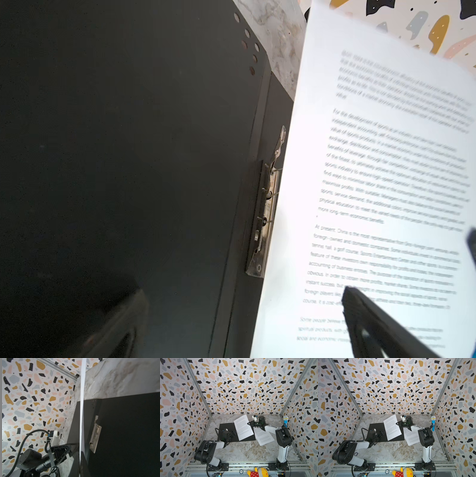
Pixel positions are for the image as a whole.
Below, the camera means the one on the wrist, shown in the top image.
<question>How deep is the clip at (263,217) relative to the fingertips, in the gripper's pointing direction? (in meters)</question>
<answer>About 0.083 m.</answer>
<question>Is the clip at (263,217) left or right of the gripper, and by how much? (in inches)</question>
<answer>Right by 0.7 in.</answer>
